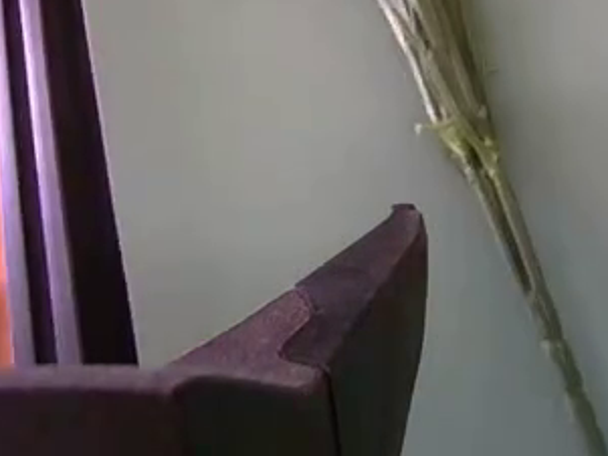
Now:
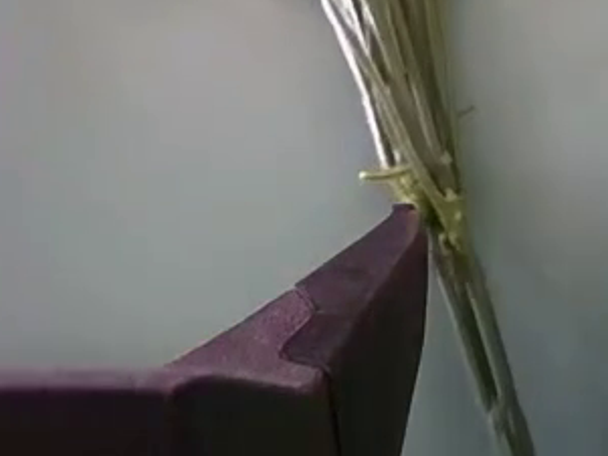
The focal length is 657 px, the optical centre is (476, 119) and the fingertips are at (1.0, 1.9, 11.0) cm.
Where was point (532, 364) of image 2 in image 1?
[562, 267]
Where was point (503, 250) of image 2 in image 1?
[532, 181]
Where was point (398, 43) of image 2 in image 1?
[438, 20]
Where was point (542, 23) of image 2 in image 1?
out of view
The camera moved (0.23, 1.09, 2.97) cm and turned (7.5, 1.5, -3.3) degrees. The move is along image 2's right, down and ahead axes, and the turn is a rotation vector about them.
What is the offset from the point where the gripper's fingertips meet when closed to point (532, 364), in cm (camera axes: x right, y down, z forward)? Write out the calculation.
Match in image 1: (562, 267)
Lens distortion: small
With the camera's turn undone = (562, 267) rotated by (-7.5, -1.5, 3.3) degrees = (536, 364)
Shift in x = 536 - 532 = 4 px, too small to triangulate
Depth ≈ 10.7 cm
Right of the camera = (x - centre x) × depth / focal length = (532 - 476) × 10.7 / 657 = 0.9 cm
Down from the camera = (y - centre y) × depth / focal length = (364 - 119) × 10.7 / 657 = 4.0 cm
From the fingertips = (right, down, depth) - fingertips = (0.9, 4.0, 10.7) - (1.0, 1.9, 11.0) = (-0.1, 2.1, -0.3) cm
Between the fingers? no
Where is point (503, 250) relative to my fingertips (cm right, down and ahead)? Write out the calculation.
Match in image 1: (532, 181)
Lens distortion: small
With the camera's turn undone = (532, 181) rotated by (-7.5, -1.5, 3.3) degrees = (509, 272)
Shift in y = 272 - 250 = 22 px
Pixels from centre = 272 - 119 = 153 px
Depth = (focal length × move down - pixels from centre × move ahead) / shift = (657 × 1.09 - 153 × 2.97) / 22 = (716.13 - 454.41) / 22 = 261.72 / 22 = 11.9 cm
Right of the camera = (x - centre x) × depth / focal length = (503 - 476) × 11.9 / 657 = 0.5 cm
Down from the camera = (y - centre y) × depth / focal length = (250 - 119) × 11.9 / 657 = 2.4 cm
From the fingertips = (right, down, depth) - fingertips = (0.5, 2.4, 11.9) - (1.0, 1.9, 11.0) = (-0.5, 0.5, 0.9) cm
Between the fingers? maybe
